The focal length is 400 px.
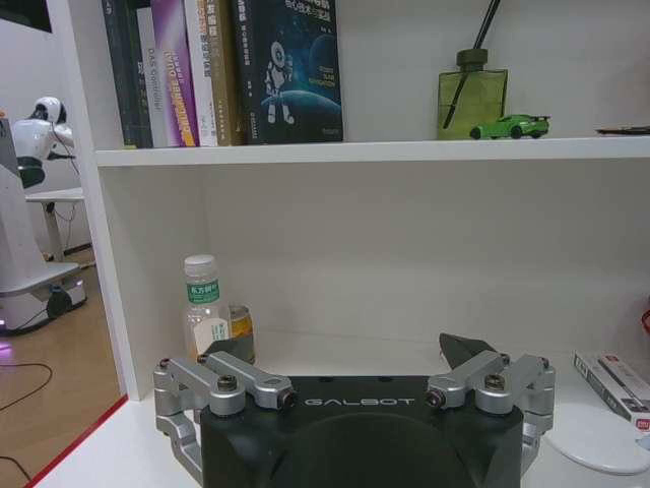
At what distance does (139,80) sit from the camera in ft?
1.673

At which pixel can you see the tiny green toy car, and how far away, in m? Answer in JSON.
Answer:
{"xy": [510, 125], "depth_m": 0.402}

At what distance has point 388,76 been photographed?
595 millimetres

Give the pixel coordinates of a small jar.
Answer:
(242, 327)

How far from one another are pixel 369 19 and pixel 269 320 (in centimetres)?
53.0

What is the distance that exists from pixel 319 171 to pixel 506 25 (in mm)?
336

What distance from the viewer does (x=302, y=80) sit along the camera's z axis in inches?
20.83

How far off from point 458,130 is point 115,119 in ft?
1.508

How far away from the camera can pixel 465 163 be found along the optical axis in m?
0.605

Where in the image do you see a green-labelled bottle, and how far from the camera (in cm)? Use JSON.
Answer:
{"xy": [205, 310], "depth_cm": 52.4}

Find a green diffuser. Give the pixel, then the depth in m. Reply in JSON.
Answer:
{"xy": [469, 100], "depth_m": 0.551}

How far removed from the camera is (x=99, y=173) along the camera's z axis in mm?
475

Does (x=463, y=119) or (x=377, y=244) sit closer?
(x=463, y=119)

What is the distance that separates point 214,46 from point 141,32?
12.8 cm

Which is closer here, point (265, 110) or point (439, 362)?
point (265, 110)

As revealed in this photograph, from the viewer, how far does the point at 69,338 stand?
238.5 centimetres

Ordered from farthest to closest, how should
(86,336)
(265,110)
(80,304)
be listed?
(80,304) → (86,336) → (265,110)

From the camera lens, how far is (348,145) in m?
0.400

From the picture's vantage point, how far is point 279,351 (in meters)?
0.687

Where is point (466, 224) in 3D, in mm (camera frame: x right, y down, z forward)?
(220, -39, 630)

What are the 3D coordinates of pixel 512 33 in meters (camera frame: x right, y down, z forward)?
(0.257, -0.299, 0.549)
